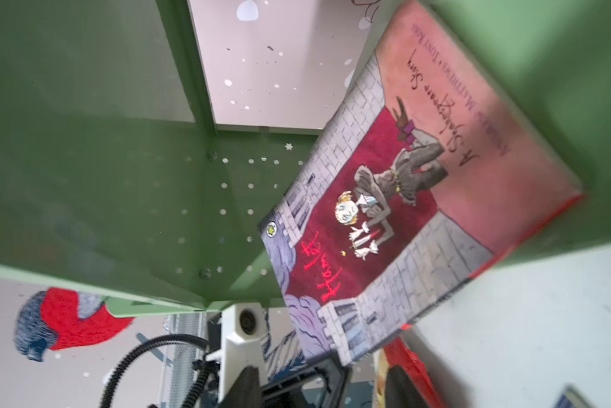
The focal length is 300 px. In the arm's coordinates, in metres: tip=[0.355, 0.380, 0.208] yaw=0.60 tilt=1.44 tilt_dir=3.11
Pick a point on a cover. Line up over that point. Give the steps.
Cover: at (382, 205)
Spot straight below the gripper: right of the picture
Gap right in the picture ≈ -0.058 m
Gap up in the picture ≈ 0.064 m
Picture right, in the arm's axes = (cos(yaw), sin(yaw)) = (cos(0.60), sin(0.60)) = (0.825, 0.565)
Picture up, in the arm's axes = (-sin(yaw), cos(yaw)) = (-0.565, 0.825)
Move = gap right × picture right + gap up × picture up = -0.058 × (0.825, 0.565) + 0.064 × (-0.565, 0.825) = (-0.084, 0.020) m
New position = tip + move = (0.355, 0.380) + (-0.084, 0.020) = (0.271, 0.400) m
Length of the move = √((-0.084)² + 0.020²) = 0.086 m
Lined up before the move (within 0.02 m)? 0.086 ≥ 0.02, so no
